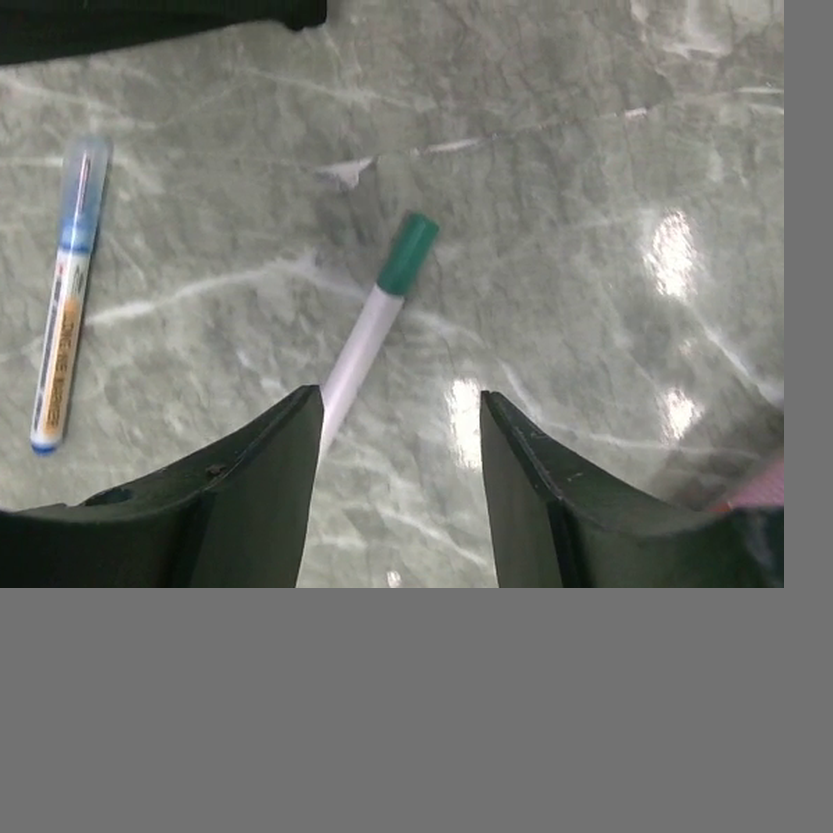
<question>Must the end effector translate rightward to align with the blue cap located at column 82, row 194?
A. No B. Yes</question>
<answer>A</answer>
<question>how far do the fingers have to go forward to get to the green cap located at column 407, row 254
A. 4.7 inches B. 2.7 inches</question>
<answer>B</answer>
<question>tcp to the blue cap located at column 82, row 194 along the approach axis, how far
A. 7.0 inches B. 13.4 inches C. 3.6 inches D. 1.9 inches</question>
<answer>C</answer>
